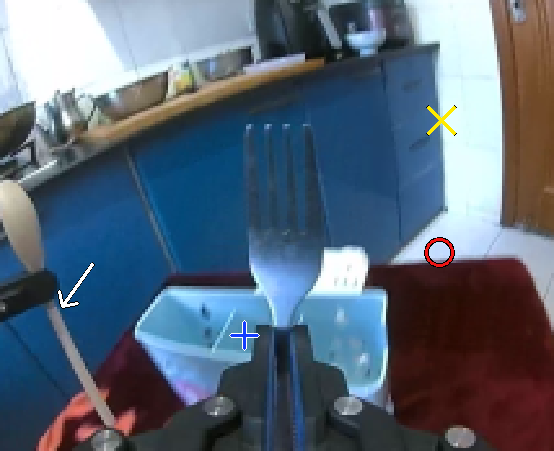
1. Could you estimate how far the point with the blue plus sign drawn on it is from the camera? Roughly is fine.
around 302 mm
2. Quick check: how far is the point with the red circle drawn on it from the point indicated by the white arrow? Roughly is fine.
around 1340 mm
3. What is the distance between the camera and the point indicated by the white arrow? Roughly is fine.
around 638 mm
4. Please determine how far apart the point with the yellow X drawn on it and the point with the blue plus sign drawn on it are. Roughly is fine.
around 1468 mm
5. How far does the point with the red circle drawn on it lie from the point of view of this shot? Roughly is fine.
around 1396 mm
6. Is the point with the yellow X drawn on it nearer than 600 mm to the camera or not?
nope
